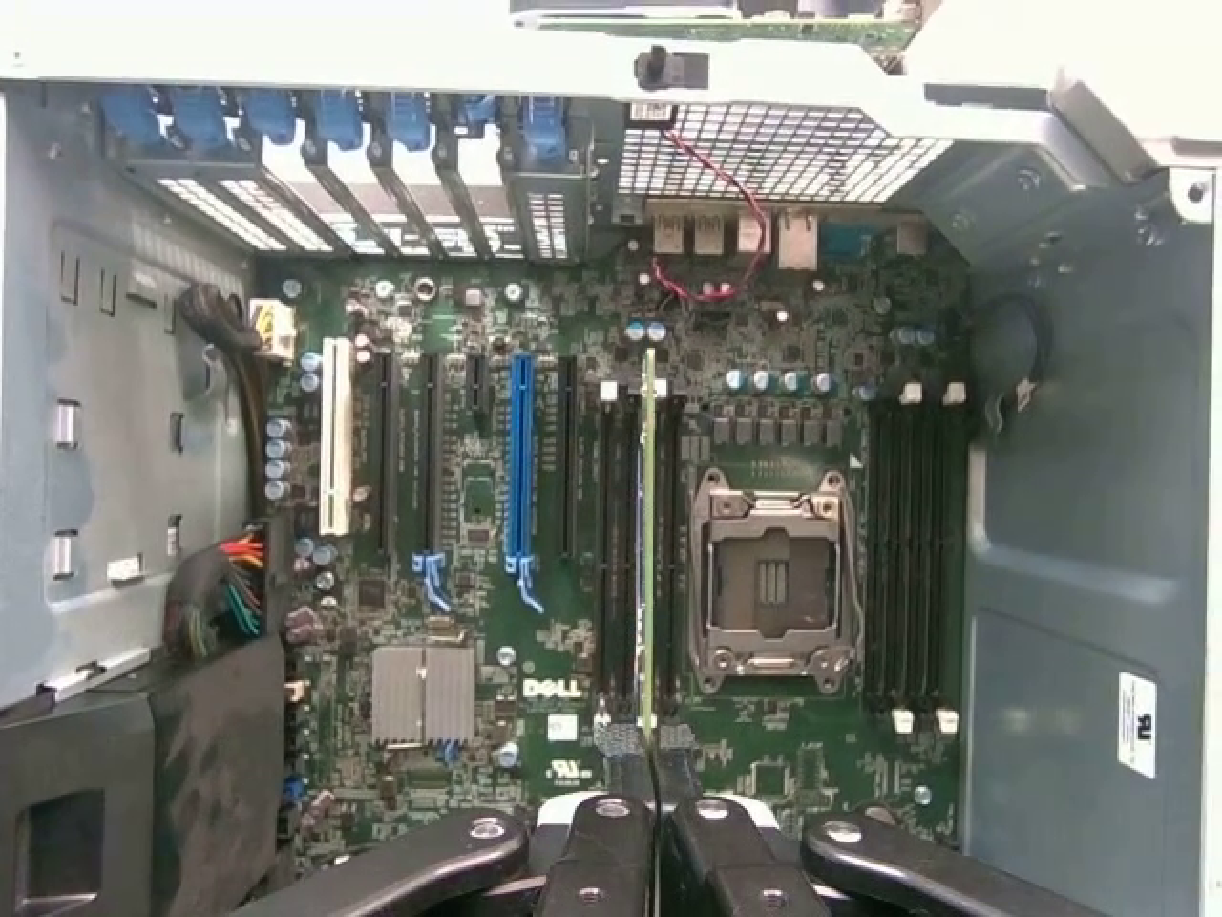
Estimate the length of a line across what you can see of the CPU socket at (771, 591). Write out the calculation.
Actual size ≈ 8.4 cm
Endpoints: (771, 491), (771, 675)
Size in the image = 675 − 491 = 184 px
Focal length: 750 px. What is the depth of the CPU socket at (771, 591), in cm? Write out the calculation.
Distance from the camera = focal length × actual size / size in the image = 750 × 8.4 / 184 = 34.2 cm
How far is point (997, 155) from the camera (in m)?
0.239
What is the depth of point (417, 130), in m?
0.225
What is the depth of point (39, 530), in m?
0.210
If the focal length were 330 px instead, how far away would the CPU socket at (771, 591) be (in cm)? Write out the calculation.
Distance from the camera = focal length × actual size / size in the image = 330 × 8.4 / 184 = 15.1 cm
